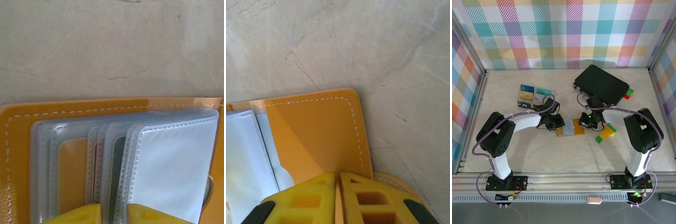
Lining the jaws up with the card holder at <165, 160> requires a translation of 2.0 cm to the right and 1.7 cm up.
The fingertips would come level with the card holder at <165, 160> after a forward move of 1.2 cm.
